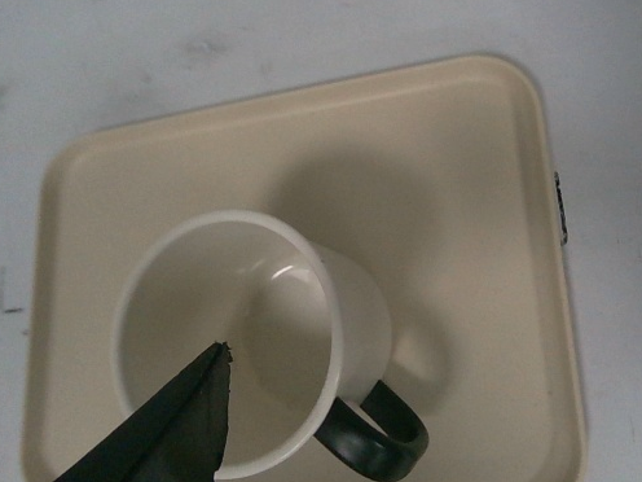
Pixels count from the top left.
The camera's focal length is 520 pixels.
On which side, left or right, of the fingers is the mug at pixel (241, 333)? Left
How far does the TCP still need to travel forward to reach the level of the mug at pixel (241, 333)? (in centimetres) Roughly 13.2 cm
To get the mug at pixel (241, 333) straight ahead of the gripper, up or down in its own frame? Down
